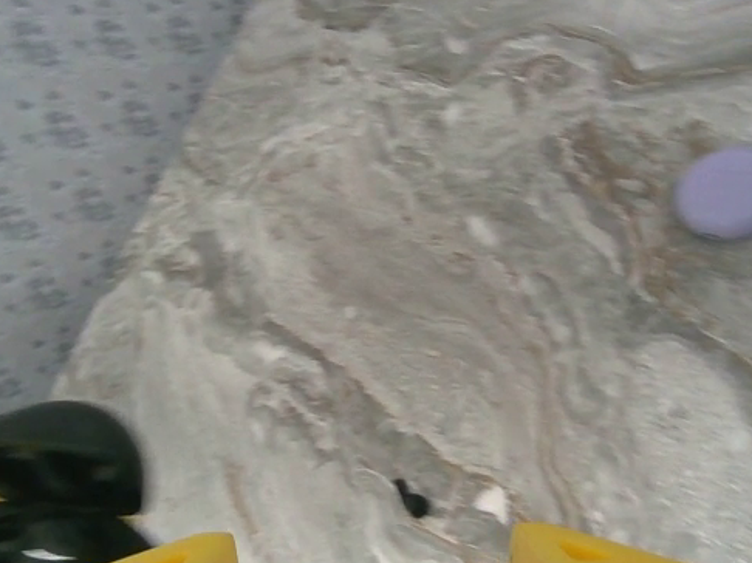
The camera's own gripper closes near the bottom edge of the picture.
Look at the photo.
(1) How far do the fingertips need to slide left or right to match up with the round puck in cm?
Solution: 18.6 cm right.
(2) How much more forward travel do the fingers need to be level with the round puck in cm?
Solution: About 23.5 cm.
